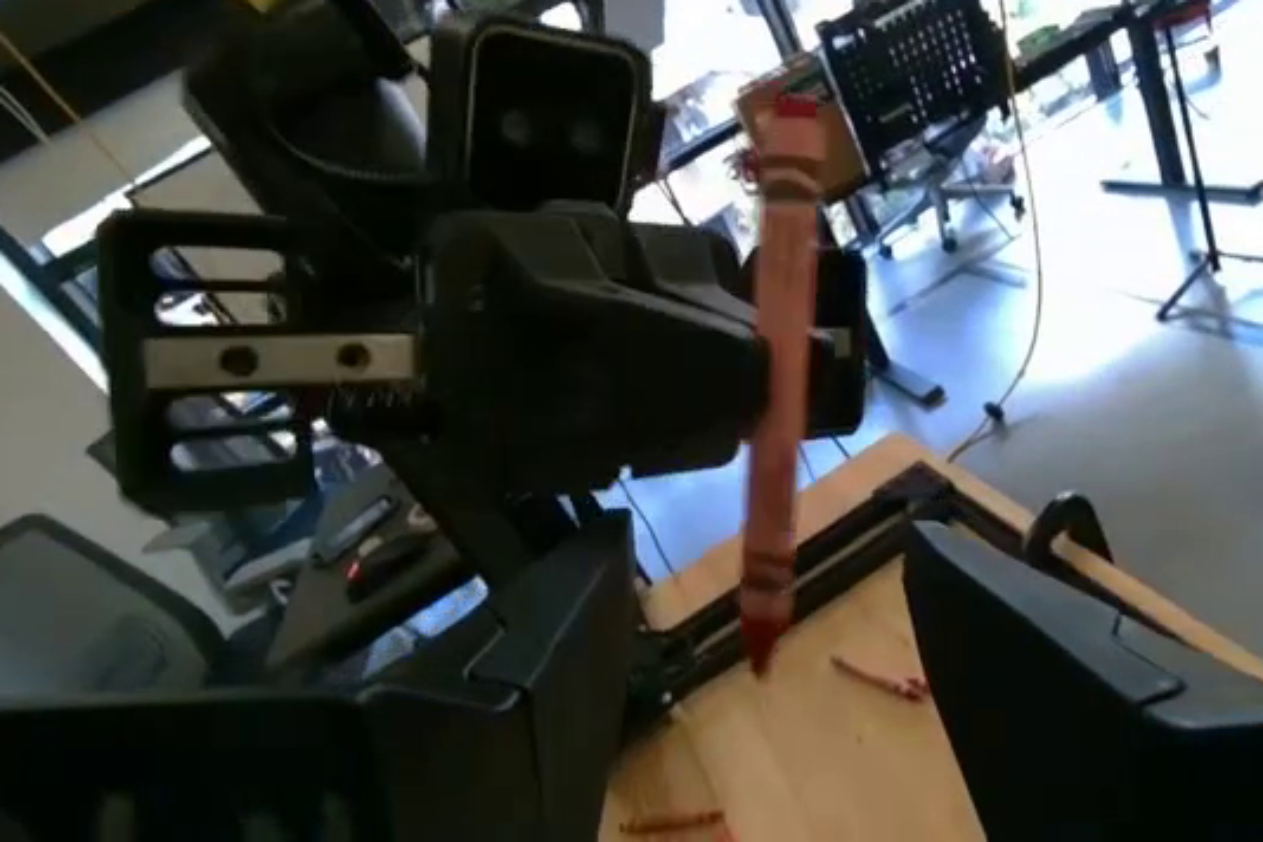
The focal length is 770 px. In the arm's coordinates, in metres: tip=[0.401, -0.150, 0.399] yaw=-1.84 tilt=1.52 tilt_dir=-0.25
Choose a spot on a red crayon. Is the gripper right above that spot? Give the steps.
Red crayon: at (793, 145)
Going straight down, the gripper lands at: (794, 552)
Error right in the picture ~ 0.024 m
Error up in the picture ~ 0.020 m
Picture right, in the arm's axes = (cos(yaw), sin(yaw)) = (cos(-1.84), sin(-1.84)) = (-0.266, -0.964)
Picture up, in the arm's axes = (-sin(yaw), cos(yaw)) = (0.964, -0.266)
Move = error right * picture right + error up * picture up = 0.024 * (-0.266, -0.964) + 0.020 * (0.964, -0.266) = (0.013, -0.028) m
New position = tip + move = (0.401, -0.150) + (0.013, -0.028) = (0.414, -0.178) m
Length of the move = sqrt(0.013**2 + (-0.028)**2) = 0.031 m
Lined up (within 0.02 m)? 0.031 >= 0.02, so no
